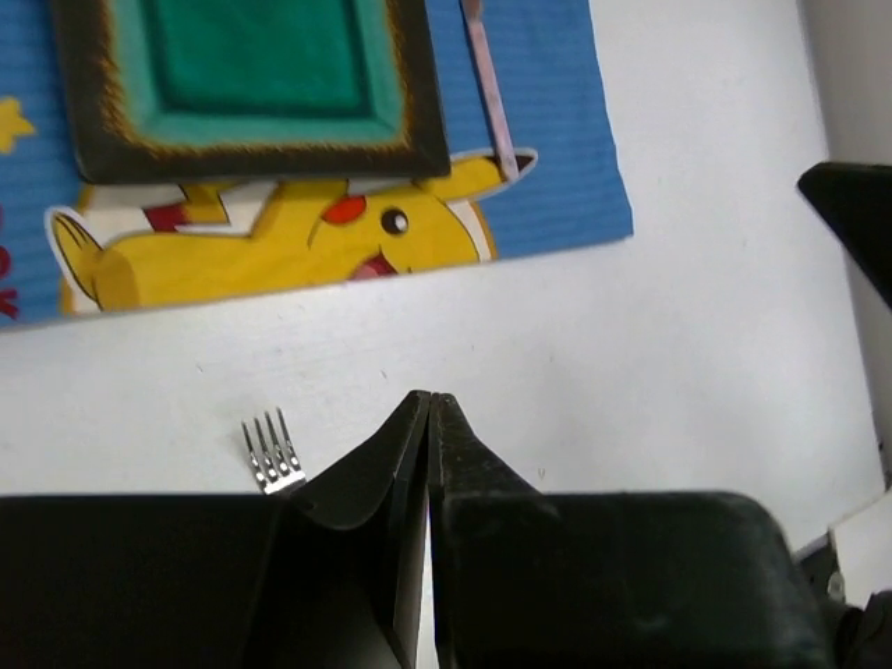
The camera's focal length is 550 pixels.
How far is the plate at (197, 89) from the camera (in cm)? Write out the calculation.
Actual size ≈ 20.5 cm
Edge pixels: (66, 92), (435, 84)
Size in pixels = √((435 − 66)² + (92 − 84)²) = 369 px
Distance = focal length × actual size / size in pixels = 550 × 20.5 / 369 = 30.6 cm
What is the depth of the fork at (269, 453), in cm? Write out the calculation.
Actual size ≈ 2.4 cm
Edge pixels: (250, 461), (292, 445)
Size in pixels = √((292 − 250)² + (461 − 445)²) = 45 px
Distance = focal length × actual size / size in pixels = 550 × 2.4 / 45 = 29.3 cm
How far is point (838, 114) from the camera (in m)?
0.646
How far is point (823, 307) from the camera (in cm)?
58.6
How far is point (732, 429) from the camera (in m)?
0.498
